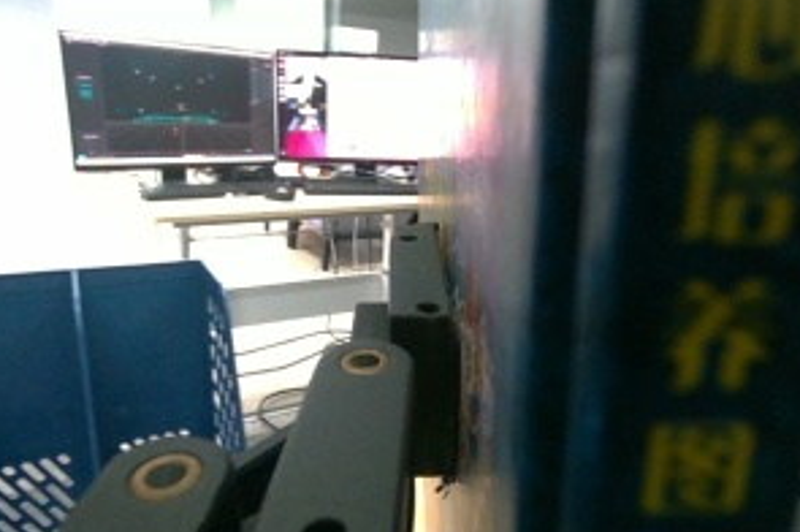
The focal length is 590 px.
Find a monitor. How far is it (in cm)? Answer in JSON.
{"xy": [172, 101], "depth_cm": 172.9}
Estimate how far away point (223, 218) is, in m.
1.508
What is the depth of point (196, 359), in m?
0.445
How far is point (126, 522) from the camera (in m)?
0.057
